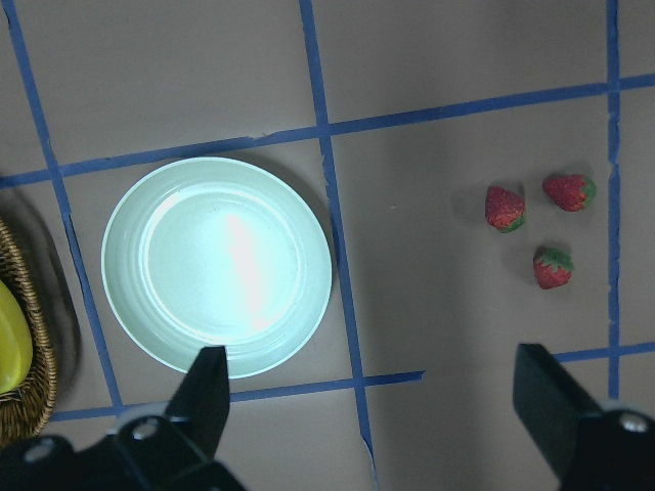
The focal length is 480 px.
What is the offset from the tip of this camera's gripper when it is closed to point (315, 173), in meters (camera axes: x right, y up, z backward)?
(-0.029, 0.099, -0.252)

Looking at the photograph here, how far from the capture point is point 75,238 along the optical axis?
0.431m

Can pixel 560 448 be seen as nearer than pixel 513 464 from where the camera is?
Yes

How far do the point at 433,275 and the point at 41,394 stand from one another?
1.233 ft

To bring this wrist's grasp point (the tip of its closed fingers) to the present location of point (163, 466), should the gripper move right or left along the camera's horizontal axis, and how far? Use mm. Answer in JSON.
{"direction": "left", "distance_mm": 43}

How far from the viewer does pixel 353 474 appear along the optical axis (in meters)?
0.483

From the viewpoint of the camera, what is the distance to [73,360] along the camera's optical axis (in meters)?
0.460

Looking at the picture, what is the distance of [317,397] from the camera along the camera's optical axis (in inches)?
18.24

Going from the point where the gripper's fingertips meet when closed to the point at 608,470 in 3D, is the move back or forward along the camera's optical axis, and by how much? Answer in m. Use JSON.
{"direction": "back", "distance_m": 0.077}

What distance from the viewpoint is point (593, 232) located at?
1.371 ft

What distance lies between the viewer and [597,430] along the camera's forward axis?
0.340 feet

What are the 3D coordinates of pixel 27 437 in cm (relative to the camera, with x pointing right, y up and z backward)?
(-28.8, -18.1, -44.4)

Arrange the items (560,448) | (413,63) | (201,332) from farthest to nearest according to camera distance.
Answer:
(201,332) > (413,63) > (560,448)

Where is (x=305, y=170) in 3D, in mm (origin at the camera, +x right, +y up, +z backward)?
(-26, 63, -410)

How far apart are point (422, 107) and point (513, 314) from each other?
204 millimetres

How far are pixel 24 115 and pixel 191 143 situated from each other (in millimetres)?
145

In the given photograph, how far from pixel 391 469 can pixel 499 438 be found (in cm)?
11.2

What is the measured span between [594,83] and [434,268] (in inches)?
7.84

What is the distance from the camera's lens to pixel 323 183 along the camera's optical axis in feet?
1.354

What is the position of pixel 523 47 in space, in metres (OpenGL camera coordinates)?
(0.150, 0.157, -0.382)

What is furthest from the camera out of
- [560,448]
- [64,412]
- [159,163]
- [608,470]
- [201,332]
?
[64,412]

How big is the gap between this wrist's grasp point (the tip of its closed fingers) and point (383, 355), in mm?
301

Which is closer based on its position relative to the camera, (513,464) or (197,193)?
(197,193)

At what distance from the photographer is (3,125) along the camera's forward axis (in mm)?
408

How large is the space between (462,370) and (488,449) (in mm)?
92

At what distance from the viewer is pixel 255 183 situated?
399 millimetres
